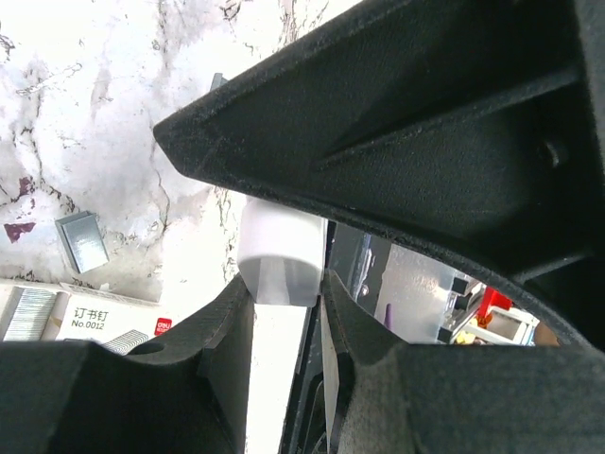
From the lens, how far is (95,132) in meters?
0.15

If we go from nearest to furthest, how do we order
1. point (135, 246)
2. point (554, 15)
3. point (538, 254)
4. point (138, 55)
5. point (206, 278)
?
1. point (554, 15)
2. point (538, 254)
3. point (138, 55)
4. point (135, 246)
5. point (206, 278)

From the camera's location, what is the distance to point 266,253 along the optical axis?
0.09 m

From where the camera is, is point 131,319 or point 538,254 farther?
point 131,319

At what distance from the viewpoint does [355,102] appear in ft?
0.24

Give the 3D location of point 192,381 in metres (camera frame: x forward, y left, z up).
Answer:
(0.066, 0.020, -0.027)

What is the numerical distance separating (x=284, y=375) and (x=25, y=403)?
0.32m

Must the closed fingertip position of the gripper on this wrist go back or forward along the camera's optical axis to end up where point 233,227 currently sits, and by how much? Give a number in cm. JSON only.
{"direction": "forward", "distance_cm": 7.8}

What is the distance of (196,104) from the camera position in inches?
3.03

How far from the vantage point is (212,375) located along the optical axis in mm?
78

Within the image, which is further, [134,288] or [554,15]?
[134,288]

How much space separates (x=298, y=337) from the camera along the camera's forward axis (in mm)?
329

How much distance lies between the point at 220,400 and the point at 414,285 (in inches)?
19.92

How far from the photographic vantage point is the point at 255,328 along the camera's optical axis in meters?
0.27

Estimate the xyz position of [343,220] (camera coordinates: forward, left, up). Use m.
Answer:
(0.085, -0.009, 0.002)

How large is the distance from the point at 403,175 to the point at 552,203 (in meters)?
0.03

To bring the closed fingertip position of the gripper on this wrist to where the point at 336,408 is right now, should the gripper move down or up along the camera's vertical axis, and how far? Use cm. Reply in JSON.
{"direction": "down", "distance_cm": 2.0}

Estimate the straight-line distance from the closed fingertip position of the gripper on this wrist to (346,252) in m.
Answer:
0.21

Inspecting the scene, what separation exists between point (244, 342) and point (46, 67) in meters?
0.12

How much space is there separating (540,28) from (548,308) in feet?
0.19

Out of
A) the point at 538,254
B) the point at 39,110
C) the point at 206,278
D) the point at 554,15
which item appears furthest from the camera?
the point at 206,278

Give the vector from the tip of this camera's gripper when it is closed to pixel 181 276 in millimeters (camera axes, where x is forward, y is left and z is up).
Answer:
(56, 62, -6)

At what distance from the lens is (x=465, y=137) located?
0.07m

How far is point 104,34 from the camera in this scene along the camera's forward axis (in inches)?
5.56

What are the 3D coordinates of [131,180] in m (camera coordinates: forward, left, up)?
(0.167, 0.079, 0.023)

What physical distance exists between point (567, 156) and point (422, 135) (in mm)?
27

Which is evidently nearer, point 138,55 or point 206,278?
point 138,55
